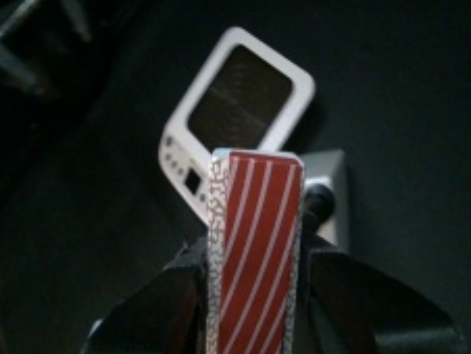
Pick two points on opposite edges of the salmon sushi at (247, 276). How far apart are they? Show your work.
Physical size ≈ 3.1 cm
Opposite edges: (210, 276), (297, 278)
Size in pixels = √((297 − 210)² + (278 − 276)²) = 87 px
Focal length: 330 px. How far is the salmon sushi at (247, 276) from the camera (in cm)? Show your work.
Distance = focal length × physical size / size in pixels = 330 × 3.1 / 87 = 11.8 cm
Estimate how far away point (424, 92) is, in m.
0.357
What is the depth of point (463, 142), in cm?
32.9
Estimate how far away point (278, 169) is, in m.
0.109
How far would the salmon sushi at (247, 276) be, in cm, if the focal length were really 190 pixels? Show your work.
Distance = focal length × physical size / size in pixels = 190 × 3.1 / 87 = 6.8 cm
